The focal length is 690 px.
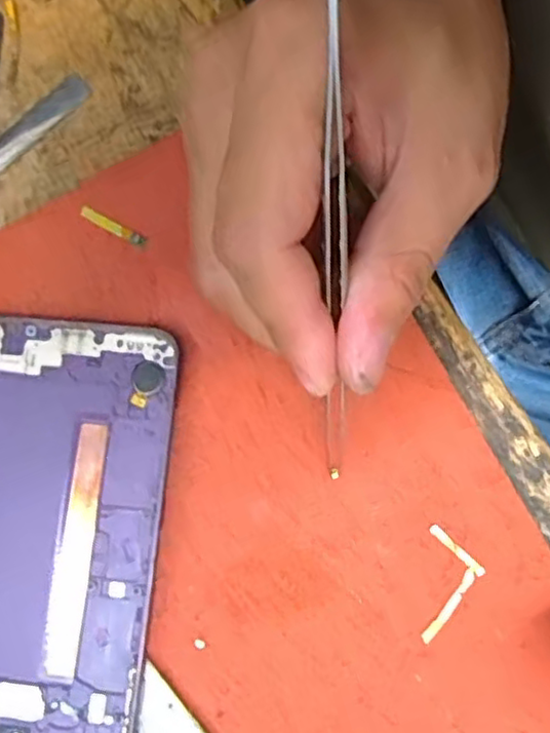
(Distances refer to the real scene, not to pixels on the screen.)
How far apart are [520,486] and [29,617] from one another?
16.3cm

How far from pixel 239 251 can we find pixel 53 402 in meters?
0.10

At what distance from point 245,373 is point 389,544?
73mm

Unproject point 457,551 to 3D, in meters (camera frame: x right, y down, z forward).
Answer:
(0.057, 0.058, 0.212)

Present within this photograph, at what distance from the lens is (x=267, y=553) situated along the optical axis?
21.6 centimetres

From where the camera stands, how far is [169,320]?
0.24 m

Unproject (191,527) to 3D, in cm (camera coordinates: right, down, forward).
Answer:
(-2.7, 5.2, 21.9)

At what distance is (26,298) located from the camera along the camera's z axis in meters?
0.24

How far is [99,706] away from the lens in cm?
19.9

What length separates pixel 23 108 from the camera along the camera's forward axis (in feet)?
0.86

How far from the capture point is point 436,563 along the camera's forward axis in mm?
212

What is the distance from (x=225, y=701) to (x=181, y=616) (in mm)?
29

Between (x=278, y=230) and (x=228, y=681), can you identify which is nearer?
(x=278, y=230)

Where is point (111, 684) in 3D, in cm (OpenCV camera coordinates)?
(-5.0, 9.6, 20.1)

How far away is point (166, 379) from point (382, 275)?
0.08 m

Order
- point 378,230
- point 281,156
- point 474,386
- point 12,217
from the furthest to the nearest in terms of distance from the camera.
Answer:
point 12,217 → point 474,386 → point 378,230 → point 281,156

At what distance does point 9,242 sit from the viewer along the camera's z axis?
0.25 meters

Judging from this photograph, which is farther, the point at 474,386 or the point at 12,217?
the point at 12,217

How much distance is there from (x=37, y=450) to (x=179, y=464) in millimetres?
46

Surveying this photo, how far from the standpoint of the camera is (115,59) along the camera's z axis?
268 mm

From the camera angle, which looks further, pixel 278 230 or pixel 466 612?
pixel 466 612

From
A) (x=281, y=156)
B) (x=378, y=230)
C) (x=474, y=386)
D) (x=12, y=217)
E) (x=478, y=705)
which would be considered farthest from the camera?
(x=12, y=217)

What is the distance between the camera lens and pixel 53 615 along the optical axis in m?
0.21
